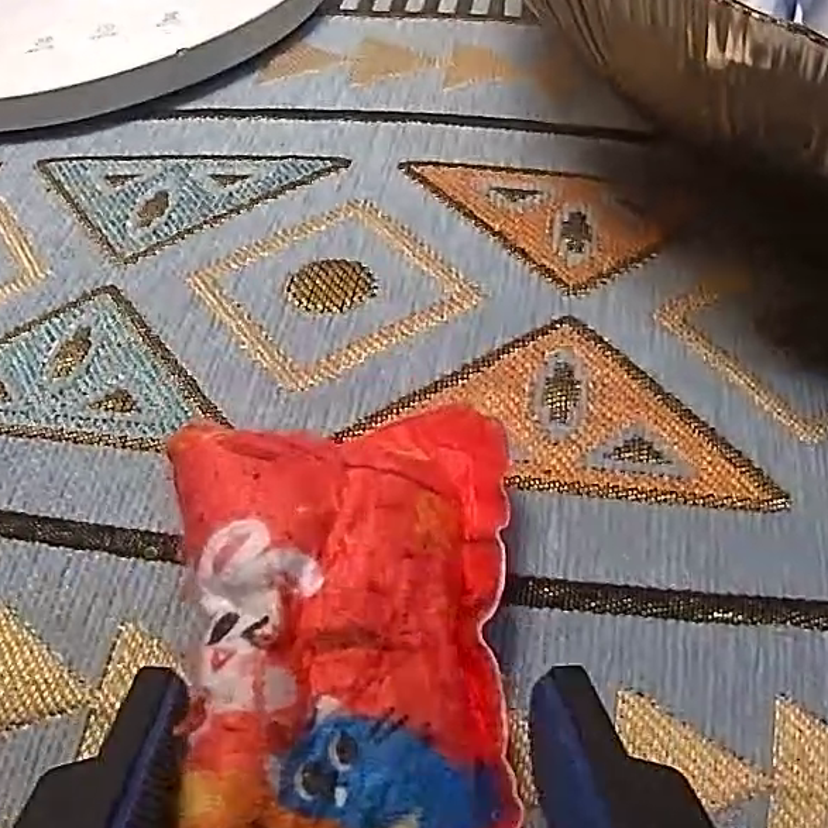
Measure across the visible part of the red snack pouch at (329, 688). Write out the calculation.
Actual size ~ 4.2 cm
Endpoints: (190, 696), (503, 679)
Apparent size = sqrt((503 - 190)**2 + (696 - 679)**2) = 313 px
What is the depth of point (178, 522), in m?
0.154
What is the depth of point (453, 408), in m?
0.149
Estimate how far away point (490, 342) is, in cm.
17.1
